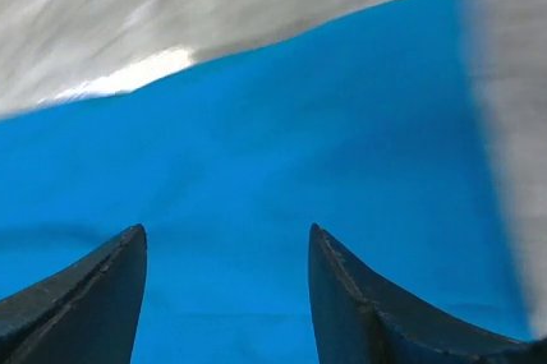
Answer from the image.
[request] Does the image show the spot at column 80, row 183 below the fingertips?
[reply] No.
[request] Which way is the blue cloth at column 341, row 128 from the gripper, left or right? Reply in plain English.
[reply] My answer: right.
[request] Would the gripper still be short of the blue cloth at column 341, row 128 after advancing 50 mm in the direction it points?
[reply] Yes
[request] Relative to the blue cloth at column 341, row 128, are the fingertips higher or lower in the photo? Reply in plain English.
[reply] In the photo, the fingertips appear lower than the blue cloth at column 341, row 128.
